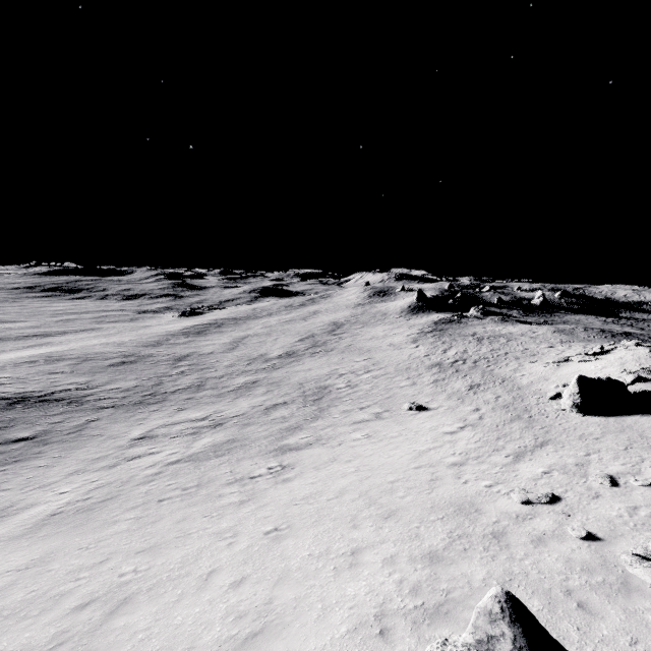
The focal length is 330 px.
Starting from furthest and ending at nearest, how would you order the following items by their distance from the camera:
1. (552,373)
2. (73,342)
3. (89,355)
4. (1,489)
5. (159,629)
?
(73,342) > (89,355) > (552,373) > (1,489) > (159,629)

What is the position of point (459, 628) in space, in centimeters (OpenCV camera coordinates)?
(270, 610, 656)

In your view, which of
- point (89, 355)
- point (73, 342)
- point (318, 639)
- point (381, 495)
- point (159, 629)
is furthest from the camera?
point (73, 342)

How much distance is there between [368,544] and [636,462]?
11.7m

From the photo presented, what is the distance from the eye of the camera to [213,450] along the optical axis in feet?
68.8

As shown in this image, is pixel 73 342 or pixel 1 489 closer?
pixel 1 489

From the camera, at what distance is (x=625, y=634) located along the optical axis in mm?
6027

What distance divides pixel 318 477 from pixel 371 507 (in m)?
3.90

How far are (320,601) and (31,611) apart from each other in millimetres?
7992

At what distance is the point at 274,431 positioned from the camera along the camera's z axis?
23.5 meters

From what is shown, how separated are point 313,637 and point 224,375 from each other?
35.1 metres

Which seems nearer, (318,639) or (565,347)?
(318,639)

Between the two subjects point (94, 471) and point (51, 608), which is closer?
point (51, 608)

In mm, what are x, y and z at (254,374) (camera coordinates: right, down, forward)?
(-8640, 6029, 39781)

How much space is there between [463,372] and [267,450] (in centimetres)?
2106

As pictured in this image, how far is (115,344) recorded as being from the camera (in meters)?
58.5

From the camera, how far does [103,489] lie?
1681 centimetres

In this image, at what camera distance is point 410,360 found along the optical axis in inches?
1540

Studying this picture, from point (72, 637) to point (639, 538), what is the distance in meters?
14.4

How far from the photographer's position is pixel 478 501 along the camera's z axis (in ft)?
37.9

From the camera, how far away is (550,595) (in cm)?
712

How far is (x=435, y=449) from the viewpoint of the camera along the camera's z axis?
1728 cm

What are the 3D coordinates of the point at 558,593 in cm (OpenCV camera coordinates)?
(512, 588, 714)
